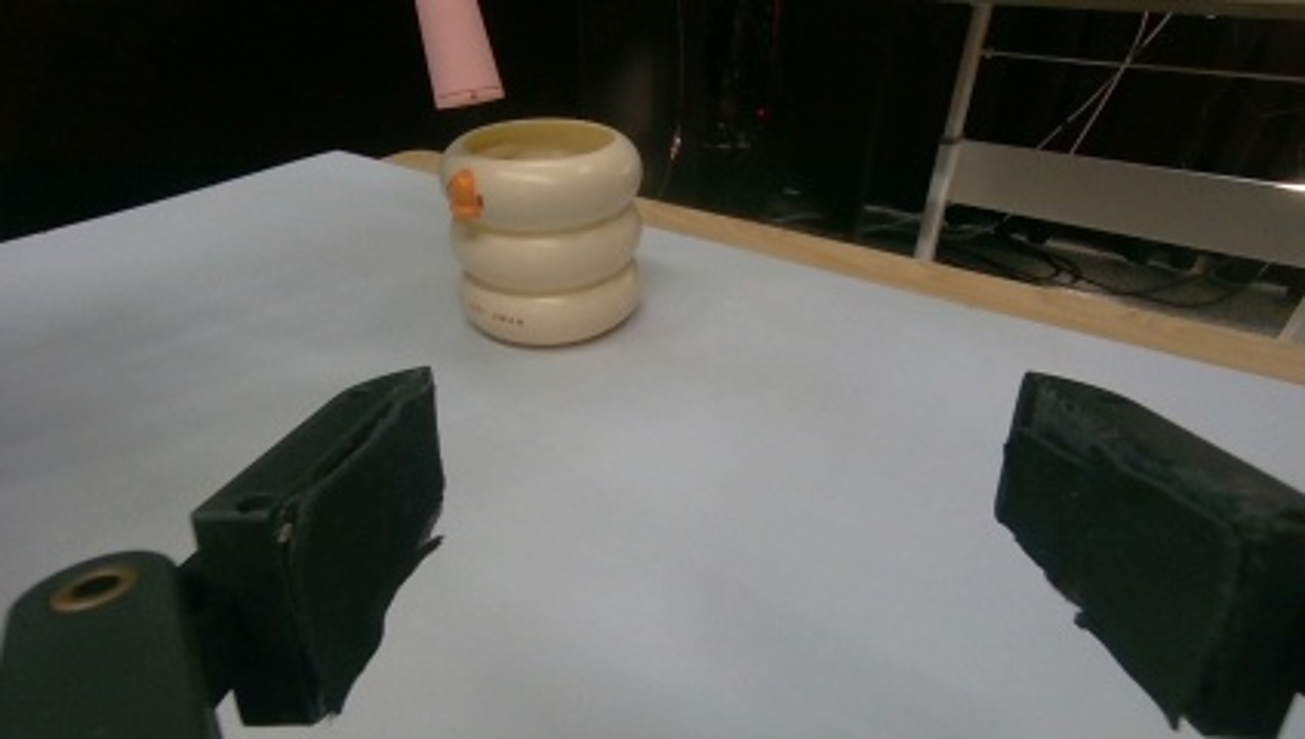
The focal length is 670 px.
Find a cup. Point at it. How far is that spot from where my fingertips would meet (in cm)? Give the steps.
Where the fingertips would meet: pixel (704, 408), depth ≈ 11.2 cm
Cup: pixel (546, 232), depth ≈ 32.1 cm
Ahead = object depth − fingertip depth = 32.1 − 11.2 = 20.9 cm
Right of the fingertips ≈ -5.9 cm
Down from the fingertips ≈ -7.2 cm
Straight-line distance = √(ahead² + right² + down²) = √(20.9² + (-5.9)² + (-7.2)²) = 22.9 cm
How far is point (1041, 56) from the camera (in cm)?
158.2
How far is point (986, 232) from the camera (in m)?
1.979
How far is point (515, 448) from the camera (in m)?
0.293
